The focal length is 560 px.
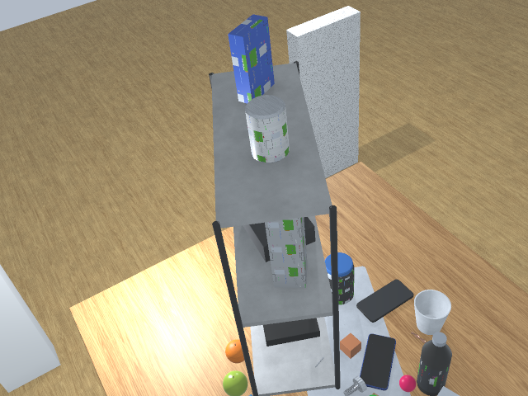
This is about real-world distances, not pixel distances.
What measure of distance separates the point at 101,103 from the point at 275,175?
300.1cm

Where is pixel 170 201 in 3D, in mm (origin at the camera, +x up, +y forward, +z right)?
(-20, 2974, -497)

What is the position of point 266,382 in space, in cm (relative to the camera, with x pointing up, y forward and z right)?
(-46.1, 140.0, 0.5)

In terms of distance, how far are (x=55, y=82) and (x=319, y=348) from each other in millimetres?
3304

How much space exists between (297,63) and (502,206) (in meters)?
1.78

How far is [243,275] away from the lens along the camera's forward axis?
126.5 cm

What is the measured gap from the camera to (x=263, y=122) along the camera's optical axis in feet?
3.28

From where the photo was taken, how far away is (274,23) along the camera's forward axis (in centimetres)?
435.8

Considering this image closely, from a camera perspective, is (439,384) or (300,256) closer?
(300,256)

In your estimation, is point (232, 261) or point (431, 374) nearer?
point (431, 374)

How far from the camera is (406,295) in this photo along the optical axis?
61.08 inches

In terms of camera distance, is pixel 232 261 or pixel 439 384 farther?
pixel 232 261

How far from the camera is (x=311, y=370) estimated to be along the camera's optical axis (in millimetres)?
1410

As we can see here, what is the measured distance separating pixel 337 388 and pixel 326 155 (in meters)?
1.65

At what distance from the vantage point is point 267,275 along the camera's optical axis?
1.26 meters

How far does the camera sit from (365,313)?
1522mm

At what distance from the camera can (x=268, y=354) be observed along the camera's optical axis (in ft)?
4.78

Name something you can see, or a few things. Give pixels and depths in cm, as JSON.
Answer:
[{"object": "block", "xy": [351, 346], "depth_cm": 142.1}, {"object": "phone", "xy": [378, 361], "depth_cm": 141.5}]
